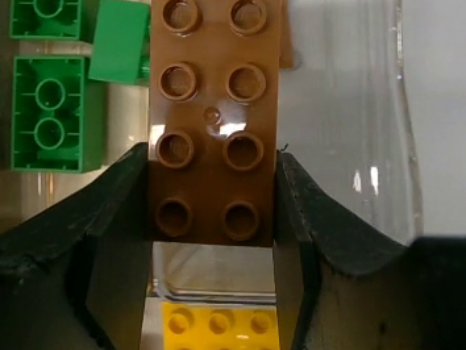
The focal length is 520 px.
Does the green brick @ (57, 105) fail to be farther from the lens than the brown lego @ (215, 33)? No.
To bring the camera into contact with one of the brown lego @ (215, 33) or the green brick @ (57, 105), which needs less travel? The brown lego.
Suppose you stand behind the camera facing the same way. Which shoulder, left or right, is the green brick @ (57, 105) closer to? Left.
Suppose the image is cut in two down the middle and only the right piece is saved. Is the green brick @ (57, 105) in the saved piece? No.
